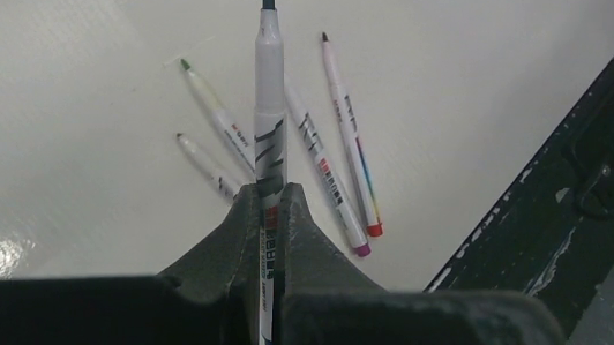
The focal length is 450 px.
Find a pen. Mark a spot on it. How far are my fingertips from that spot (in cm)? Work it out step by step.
Where the fingertips would meet: at (274, 193), depth ~ 14.8 cm
Pen: at (343, 105), depth ~ 28.8 cm
Ahead = object depth - fingertip depth = 28.8 - 14.8 = 14.0 cm
Right of the fingertips ~ 3.7 cm
Down from the fingertips ~ -3.3 cm
Distance = sqrt(ahead**2 + right**2 + down**2) = sqrt(14.0**2 + 3.7**2 + (-3.3)**2) = 14.9 cm
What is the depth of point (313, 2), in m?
0.299
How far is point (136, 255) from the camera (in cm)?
23.2
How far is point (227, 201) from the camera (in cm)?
25.5
